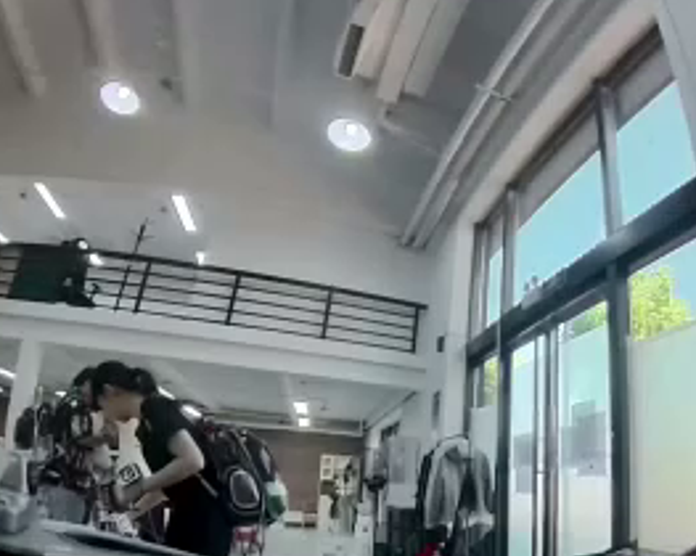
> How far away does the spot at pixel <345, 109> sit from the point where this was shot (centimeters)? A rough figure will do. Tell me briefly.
The spot at pixel <345, 109> is at a depth of 502 centimeters.
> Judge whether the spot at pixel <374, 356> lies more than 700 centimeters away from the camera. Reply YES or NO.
NO
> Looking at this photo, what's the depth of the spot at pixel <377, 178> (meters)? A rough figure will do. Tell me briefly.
The camera sees the spot at pixel <377, 178> at a depth of 5.73 meters.
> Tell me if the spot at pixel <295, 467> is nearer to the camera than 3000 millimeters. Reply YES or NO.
NO
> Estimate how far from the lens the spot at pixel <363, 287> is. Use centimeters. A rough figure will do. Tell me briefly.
The depth of the spot at pixel <363, 287> is 552 centimeters.
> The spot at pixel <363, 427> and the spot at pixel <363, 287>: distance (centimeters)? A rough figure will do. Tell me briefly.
Going straight from the spot at pixel <363, 427> to the spot at pixel <363, 287> covers 209 centimeters.
